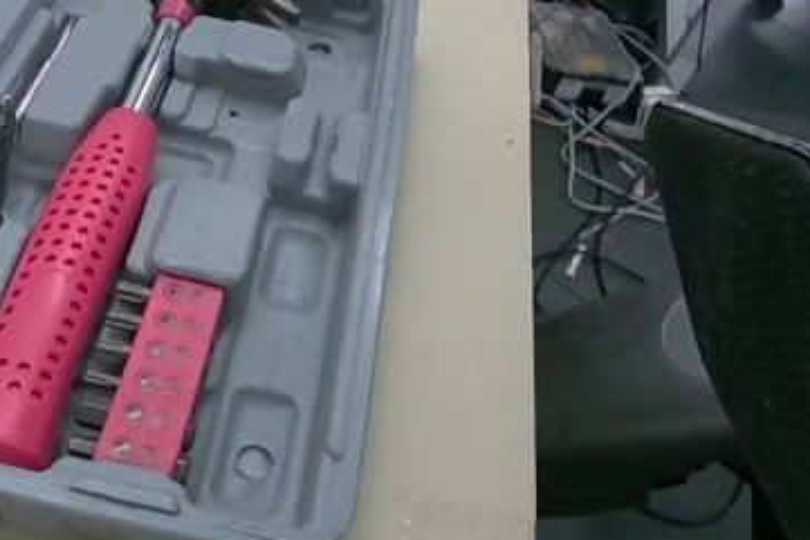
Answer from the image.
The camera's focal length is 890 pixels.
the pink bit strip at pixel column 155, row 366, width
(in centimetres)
1.7 centimetres
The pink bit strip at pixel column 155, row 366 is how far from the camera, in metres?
0.188 metres
